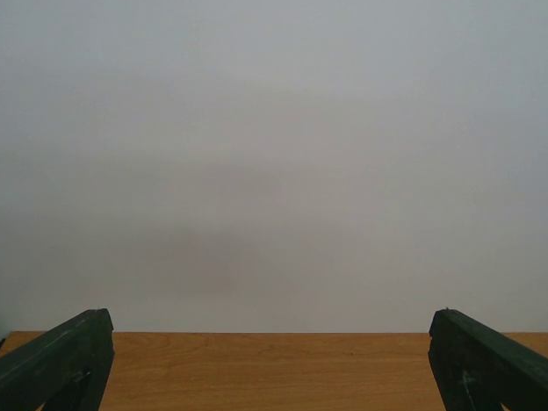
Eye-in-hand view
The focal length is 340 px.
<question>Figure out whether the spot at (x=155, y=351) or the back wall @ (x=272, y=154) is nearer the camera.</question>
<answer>back wall @ (x=272, y=154)</answer>
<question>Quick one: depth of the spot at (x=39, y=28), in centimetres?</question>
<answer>32.2</answer>
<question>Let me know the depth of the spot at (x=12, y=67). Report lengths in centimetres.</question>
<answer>33.4</answer>
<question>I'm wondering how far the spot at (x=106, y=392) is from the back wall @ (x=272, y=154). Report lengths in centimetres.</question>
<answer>38.6</answer>
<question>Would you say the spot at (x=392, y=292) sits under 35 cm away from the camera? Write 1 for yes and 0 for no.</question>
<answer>0</answer>
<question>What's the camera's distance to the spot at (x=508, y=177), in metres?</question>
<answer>0.464</answer>
